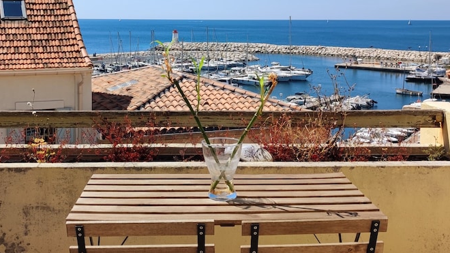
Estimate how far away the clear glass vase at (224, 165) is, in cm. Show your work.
Endpoints: (222, 137), (216, 200)
Real size ≈ 32.8 cm
Size in the image = √((222 − 216)² + (200 − 137)²) = 63 px
Focal length ≈ 500 px
Depth = focal length × real size / size in the image = 500 × 32.8 / 63 = 260.3 cm
